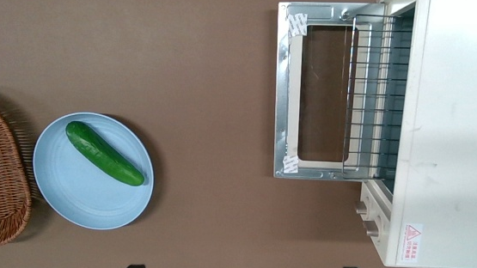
Question: Answer with the object that is smaller in real life, the plate at <82, 193> or the cucumber. Answer in JSON.
Answer: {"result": "cucumber"}

Question: For the plate at <82, 193> to end up horizontally centred in the image, which way sideways does it need to move? Answer in JSON.
Answer: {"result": "right"}

Question: On the screen, to get to the cucumber, which vertical direction does the plate at <82, 193> need to take? Answer in JSON.
Answer: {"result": "up"}

